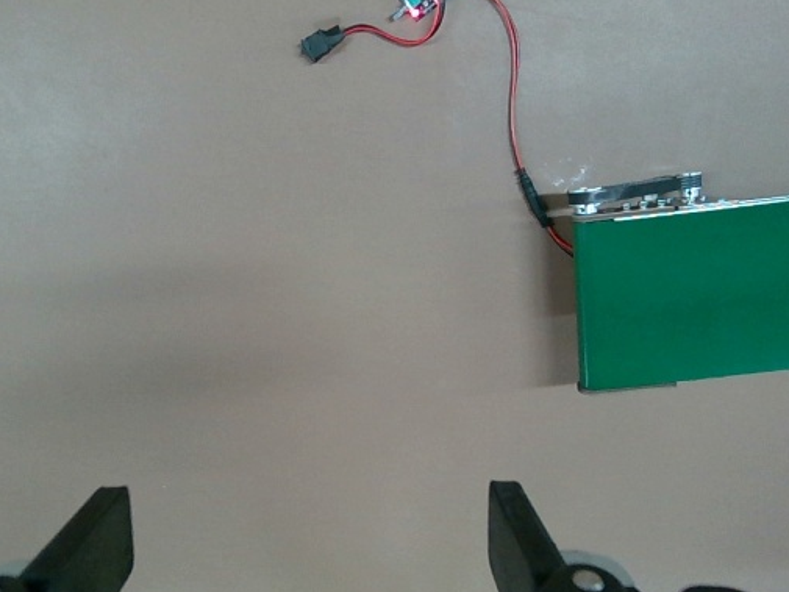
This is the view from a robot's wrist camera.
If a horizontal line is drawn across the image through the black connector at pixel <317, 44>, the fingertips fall below it.
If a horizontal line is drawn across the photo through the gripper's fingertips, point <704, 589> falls below it.
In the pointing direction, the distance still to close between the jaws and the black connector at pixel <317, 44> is 15 in.
